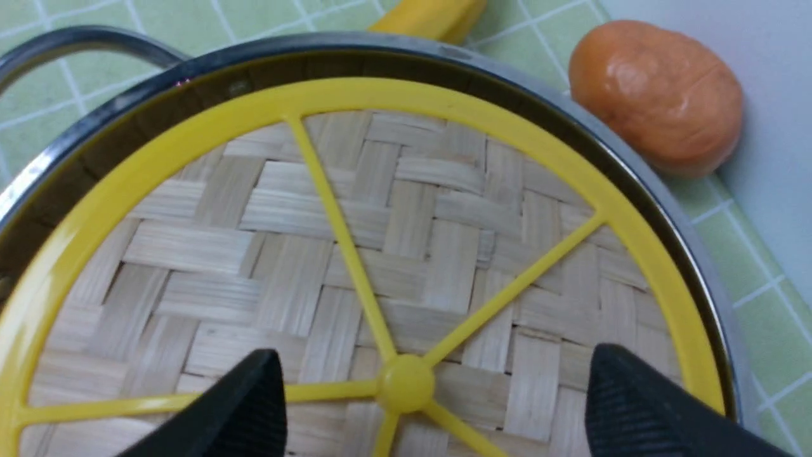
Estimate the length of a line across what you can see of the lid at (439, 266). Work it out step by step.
Actual span ≈ 18.7 cm
Edge pixels: (54, 268), (674, 266)
Apparent span = √((674 - 54)² + (268 - 266)²) = 620 px
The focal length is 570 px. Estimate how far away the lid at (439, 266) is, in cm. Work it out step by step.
Depth = focal length · actual span / apparent span = 570 · 18.7 / 620 = 17.2 cm
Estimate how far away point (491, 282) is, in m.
0.168
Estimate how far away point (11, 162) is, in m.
0.266
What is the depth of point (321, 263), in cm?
16.3
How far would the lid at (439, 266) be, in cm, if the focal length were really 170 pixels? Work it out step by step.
Depth = focal length · actual span / apparent span = 170 · 18.7 / 620 = 5.1 cm
